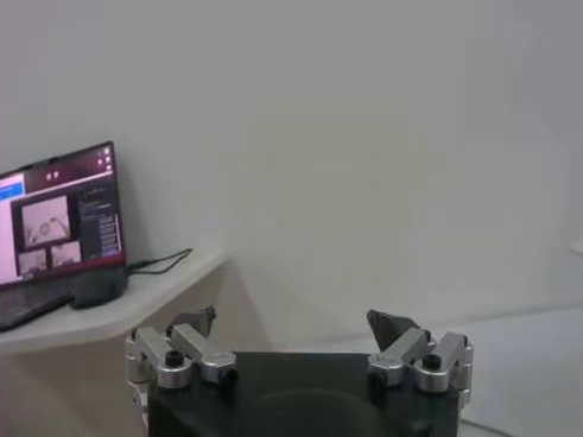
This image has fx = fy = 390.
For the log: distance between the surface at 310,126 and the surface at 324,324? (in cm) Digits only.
35.9
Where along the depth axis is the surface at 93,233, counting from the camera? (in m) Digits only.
0.730
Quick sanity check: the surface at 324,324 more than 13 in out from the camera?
yep
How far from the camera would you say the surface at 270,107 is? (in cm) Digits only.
69.5
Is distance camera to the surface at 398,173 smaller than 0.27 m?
nope
